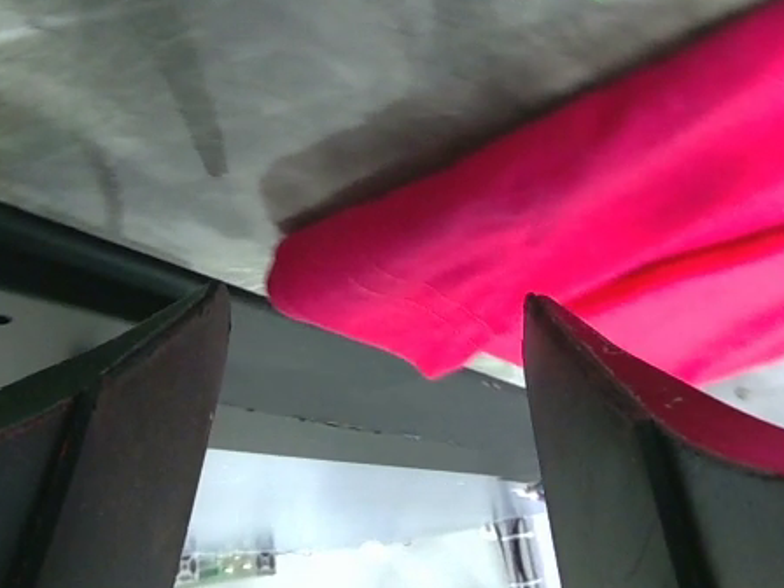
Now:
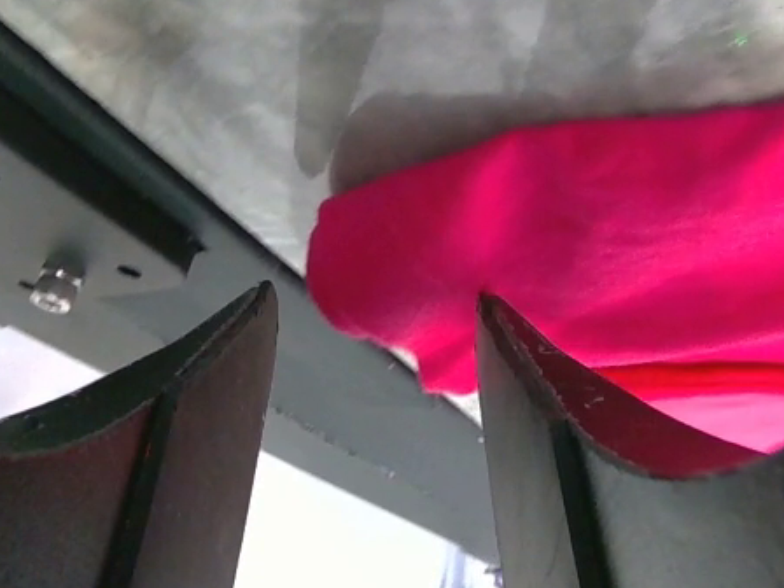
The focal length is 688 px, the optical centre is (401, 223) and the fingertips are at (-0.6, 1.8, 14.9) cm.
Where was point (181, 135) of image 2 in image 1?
[155, 232]
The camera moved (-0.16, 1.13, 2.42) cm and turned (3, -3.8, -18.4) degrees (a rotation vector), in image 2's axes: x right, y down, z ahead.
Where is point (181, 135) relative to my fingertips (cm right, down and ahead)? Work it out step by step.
Same point in image 1: (155, 232)
Lens distortion: small
With the camera's turn undone = (155, 232) rotated by (-3, 3.8, 18.4) degrees = (209, 198)
Disparity in y = 198 - 135 = 63 px
Pixels from centre = 198 - 223 = -25 px
Depth = (focal length · move down - pixels from centre · move ahead) / disparity = (688 · 1.13 - (-25) · 2.42) / 63 = (777.44 - (-60.5)) / 63 = 837.94 / 63 = 13.3 cm
Right of the camera = (x - centre x) · depth / focal length = (181 - 401) · 13.3 / 688 = -4.3 cm
Down from the camera = (y - centre y) · depth / focal length = (135 - 223) · 13.3 / 688 = -1.7 cm
Offset = (right, down, depth) - fingertips = (-4.3, -1.7, 13.3) - (-0.6, 1.8, 14.9) = (-3.7, -3.5, -1.6) cm
Between the fingers? no
